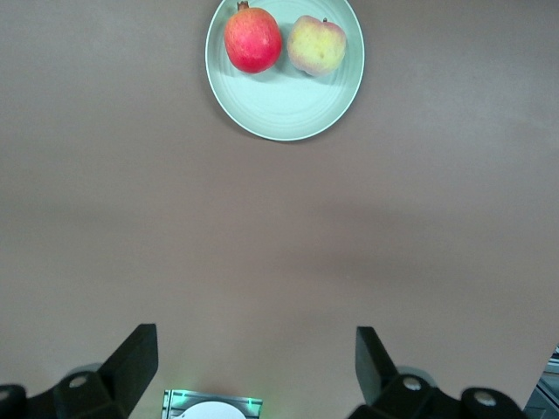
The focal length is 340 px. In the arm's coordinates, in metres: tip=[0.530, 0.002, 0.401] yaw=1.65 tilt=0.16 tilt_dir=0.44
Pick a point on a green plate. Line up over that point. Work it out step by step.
Green plate: pixel (283, 110)
Spot straight below the gripper: (257, 182)
Offset right in the picture ~ 0.042 m
Offset up in the picture ~ 0.111 m
Picture right, in the arm's axes = (cos(yaw), sin(yaw)) = (cos(1.65), sin(1.65)) = (-0.079, 0.997)
Picture up, in the arm's axes = (-sin(yaw), cos(yaw)) = (-0.997, -0.079)
Move = offset right * picture right + offset up * picture up = 0.042 * (-0.079, 0.997) + 0.111 * (-0.997, -0.079) = (-0.114, 0.033) m
Target = tip + move = (0.530, 0.002) + (-0.114, 0.033) = (0.416, 0.035) m
Length of the move = sqrt((-0.114)**2 + 0.033**2) = 0.119 m
Lined up before the move (within 0.02 m)? 0.119 >= 0.02, so no
